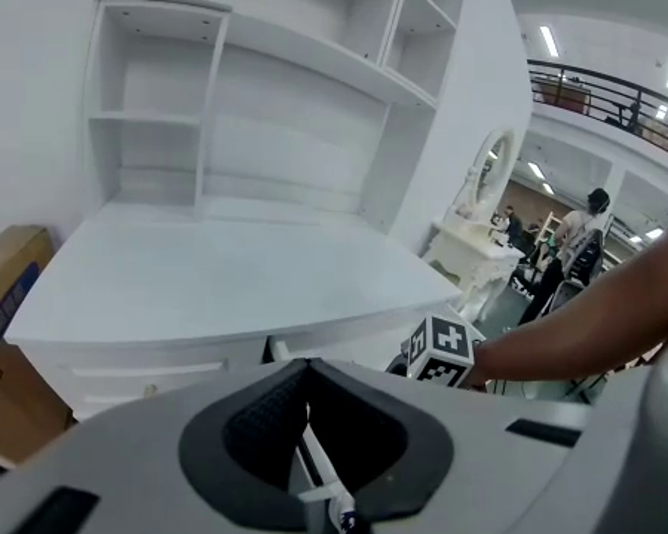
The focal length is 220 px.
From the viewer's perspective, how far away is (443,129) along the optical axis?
1039 mm

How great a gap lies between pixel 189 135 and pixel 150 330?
619 millimetres

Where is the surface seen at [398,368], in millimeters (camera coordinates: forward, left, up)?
(364, -111, -171)

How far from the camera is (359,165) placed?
918 mm

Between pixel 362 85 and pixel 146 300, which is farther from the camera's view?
pixel 362 85

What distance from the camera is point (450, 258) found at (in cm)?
142.2

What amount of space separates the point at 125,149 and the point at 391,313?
88.0 centimetres

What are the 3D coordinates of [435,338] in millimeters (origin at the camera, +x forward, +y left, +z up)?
(269, -127, -90)

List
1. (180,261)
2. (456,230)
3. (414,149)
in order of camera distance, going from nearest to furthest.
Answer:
1. (180,261)
2. (414,149)
3. (456,230)

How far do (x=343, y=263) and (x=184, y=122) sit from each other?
50.3cm

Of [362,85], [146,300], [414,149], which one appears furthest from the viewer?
[414,149]

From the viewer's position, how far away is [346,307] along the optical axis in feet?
1.41

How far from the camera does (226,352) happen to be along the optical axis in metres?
0.31

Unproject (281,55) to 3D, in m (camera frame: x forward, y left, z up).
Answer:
(0.514, 0.144, 0.655)

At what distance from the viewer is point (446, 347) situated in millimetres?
261

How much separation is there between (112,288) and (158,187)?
0.48 metres

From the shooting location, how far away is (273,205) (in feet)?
2.53

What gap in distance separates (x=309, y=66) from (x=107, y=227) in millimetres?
756

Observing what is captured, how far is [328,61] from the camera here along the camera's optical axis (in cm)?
50.8

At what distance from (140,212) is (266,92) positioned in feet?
1.77

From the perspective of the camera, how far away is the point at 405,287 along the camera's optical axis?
1.903ft

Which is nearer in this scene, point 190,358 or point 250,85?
point 190,358

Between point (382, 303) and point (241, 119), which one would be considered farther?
point (241, 119)
